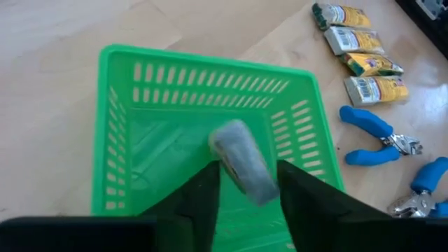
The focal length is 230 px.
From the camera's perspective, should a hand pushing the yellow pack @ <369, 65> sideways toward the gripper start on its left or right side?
Right
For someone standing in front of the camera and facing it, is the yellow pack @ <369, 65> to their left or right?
Left
